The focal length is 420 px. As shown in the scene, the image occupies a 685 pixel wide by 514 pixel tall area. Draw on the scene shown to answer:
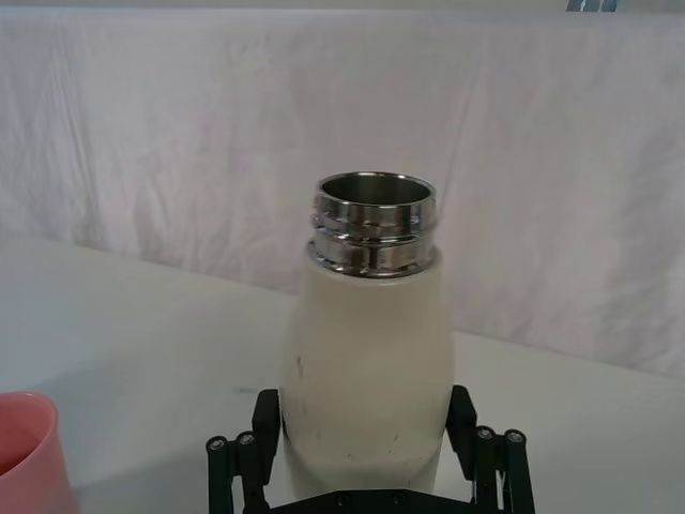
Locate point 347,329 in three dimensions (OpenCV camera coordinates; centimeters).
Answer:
(0.0, 2.2, 14.1)

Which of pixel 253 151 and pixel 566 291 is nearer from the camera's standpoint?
pixel 566 291

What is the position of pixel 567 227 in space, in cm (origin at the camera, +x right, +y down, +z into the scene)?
(22.8, -3.7, 43.2)

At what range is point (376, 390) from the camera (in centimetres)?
14.4

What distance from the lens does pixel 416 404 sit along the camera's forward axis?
14.9 centimetres

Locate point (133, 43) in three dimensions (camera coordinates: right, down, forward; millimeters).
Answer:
(-267, -277, 524)

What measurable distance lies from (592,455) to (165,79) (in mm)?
599

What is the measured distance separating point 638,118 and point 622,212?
0.289 ft

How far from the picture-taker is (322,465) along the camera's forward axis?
155 mm

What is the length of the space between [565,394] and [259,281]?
40.4 cm

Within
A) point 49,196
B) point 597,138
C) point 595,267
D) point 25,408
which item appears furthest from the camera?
point 49,196

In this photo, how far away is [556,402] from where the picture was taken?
364 millimetres

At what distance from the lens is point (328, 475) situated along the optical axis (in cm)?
15.6

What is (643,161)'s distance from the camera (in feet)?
1.276

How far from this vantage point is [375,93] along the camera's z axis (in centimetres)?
44.6

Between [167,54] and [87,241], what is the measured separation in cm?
35.2

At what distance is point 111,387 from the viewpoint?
36.3 cm

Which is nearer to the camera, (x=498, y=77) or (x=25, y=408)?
(x=25, y=408)

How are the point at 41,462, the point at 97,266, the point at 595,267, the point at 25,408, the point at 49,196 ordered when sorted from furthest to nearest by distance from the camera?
the point at 49,196, the point at 97,266, the point at 595,267, the point at 25,408, the point at 41,462

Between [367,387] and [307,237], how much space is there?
0.414 meters

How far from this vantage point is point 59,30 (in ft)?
1.816

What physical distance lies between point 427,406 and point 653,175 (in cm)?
37.7
